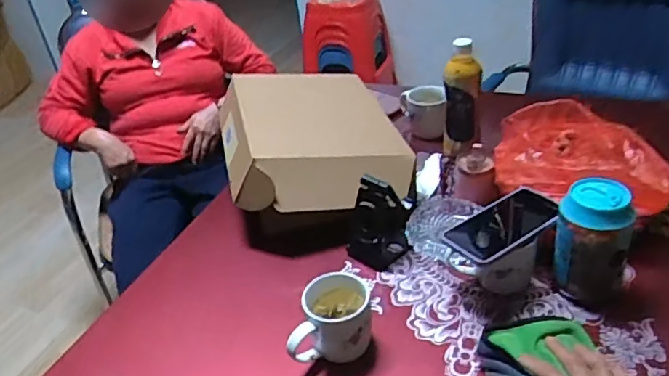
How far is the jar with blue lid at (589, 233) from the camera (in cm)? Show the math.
Opposite edges: (602, 177), (583, 304)
Physical span: about 15.8 cm
Apparent span = sqrt((602 - 583)^2 + (304 - 177)^2) = 128 px
Focal length: about 570 px
Distance = focal length * physical span / apparent span = 570 * 15.8 / 128 = 70.4 cm
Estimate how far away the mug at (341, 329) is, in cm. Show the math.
Opposite edges: (329, 272), (330, 362)
Physical span: about 10.8 cm
Apparent span = sqrt((330 - 329)^2 + (362 - 272)^2) = 90 px
Distance = focal length * physical span / apparent span = 570 * 10.8 / 90 = 68.4 cm
